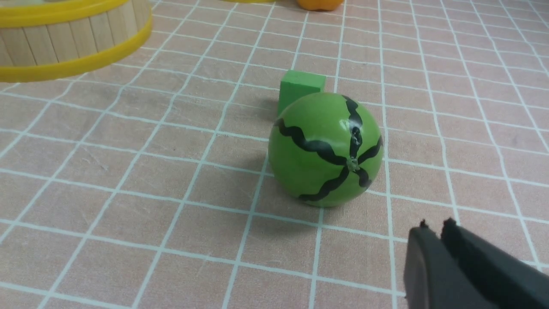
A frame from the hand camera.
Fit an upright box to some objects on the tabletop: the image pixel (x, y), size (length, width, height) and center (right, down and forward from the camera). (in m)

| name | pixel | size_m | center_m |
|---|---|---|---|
| green toy watermelon | [325, 149] | [0.070, 0.045, 0.078] | [0.031, 0.007, 0.258] |

